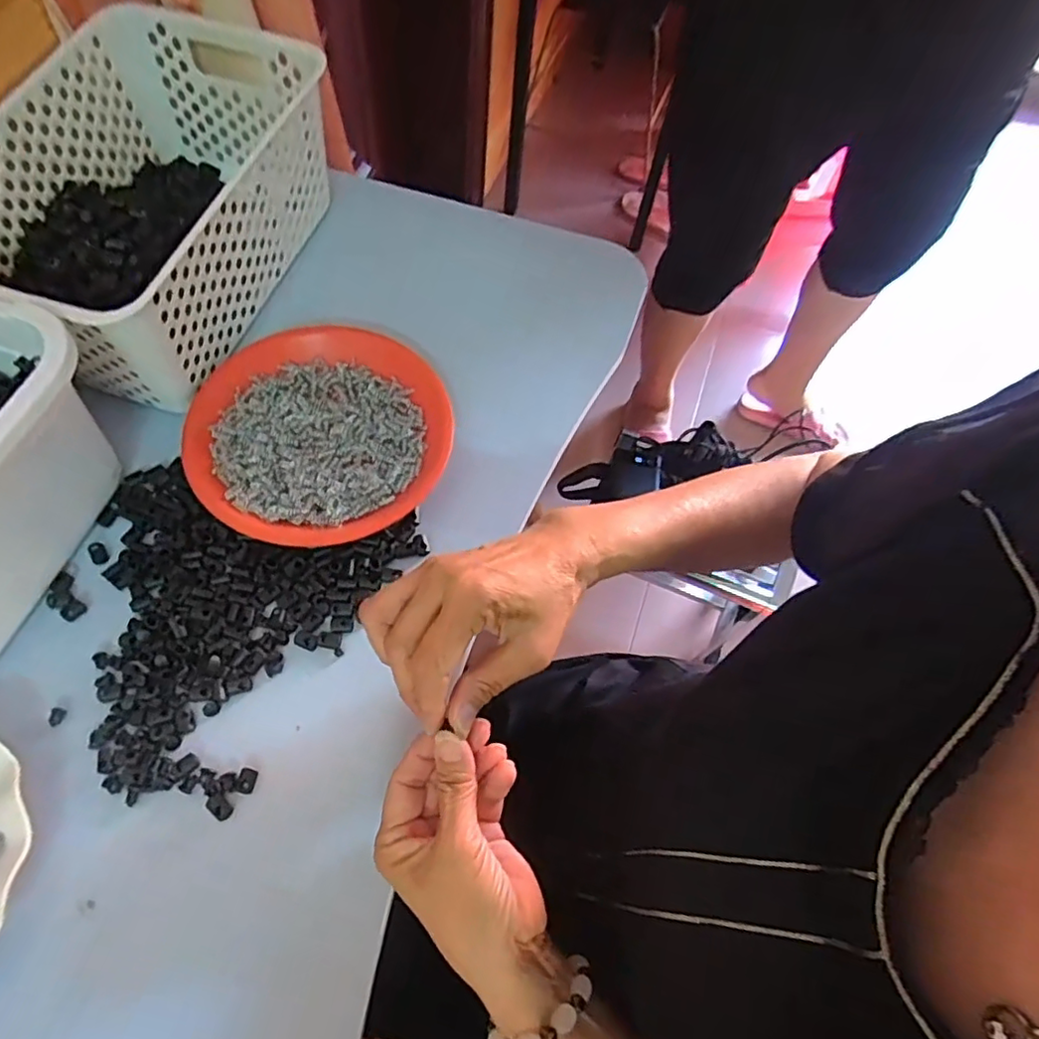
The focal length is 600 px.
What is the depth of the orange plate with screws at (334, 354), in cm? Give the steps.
Endpoints: (180, 439), (454, 439)
Physical size ≈ 20.9 cm
Size in the image = 454 - 180 = 274 px
Depth = focal length * physical size / size in the image = 600 * 20.9 / 274 = 45.8 cm
